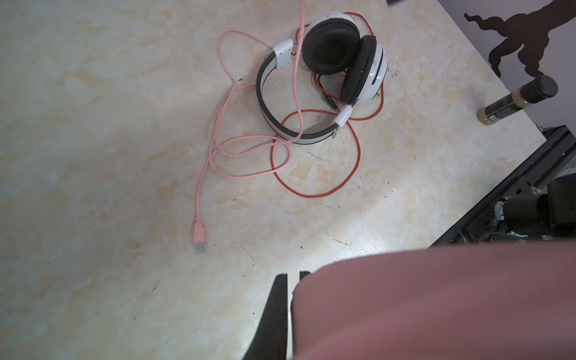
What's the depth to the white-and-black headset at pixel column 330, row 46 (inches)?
13.3
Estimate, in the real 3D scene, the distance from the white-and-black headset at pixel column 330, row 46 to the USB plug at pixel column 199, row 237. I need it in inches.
13.7
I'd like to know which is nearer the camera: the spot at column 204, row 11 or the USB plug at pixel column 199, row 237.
USB plug at pixel column 199, row 237
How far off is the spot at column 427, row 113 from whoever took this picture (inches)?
16.7
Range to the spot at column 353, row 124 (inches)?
15.2
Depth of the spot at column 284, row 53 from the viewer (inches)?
13.3
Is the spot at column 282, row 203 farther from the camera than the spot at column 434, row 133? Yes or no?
no
